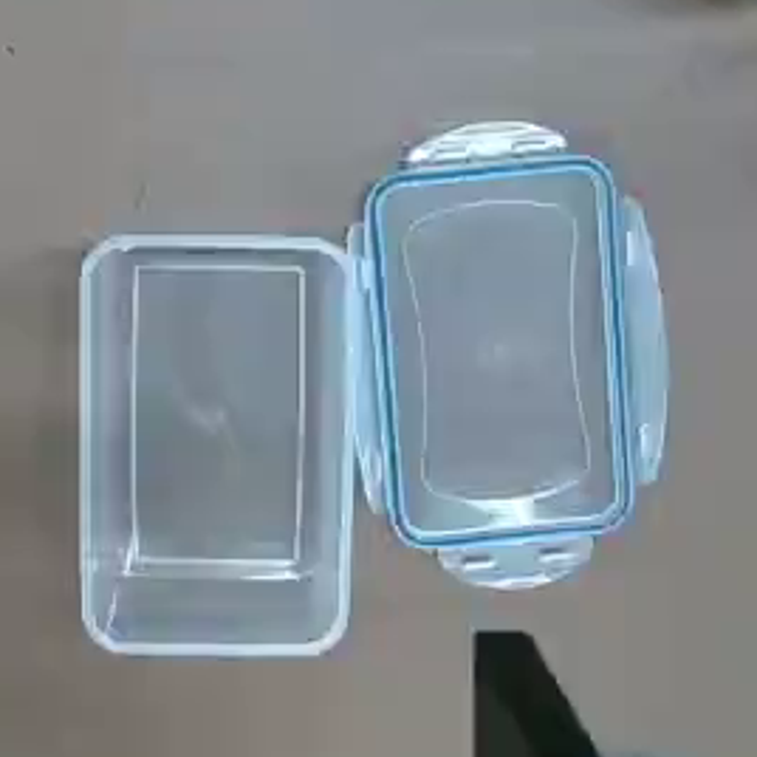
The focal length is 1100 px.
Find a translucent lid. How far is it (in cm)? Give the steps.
Pixel: (495, 255)
Edges: (490, 165), (508, 537)
Size in the image = √((508 − 490)² + (537 − 165)²) = 372 px
True size ≈ 19.6 cm
Depth = focal length × true size / size in the image = 1100 × 19.6 / 372 = 58.0 cm
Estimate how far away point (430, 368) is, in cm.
58.0
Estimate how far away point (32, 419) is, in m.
0.58
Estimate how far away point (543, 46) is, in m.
0.56
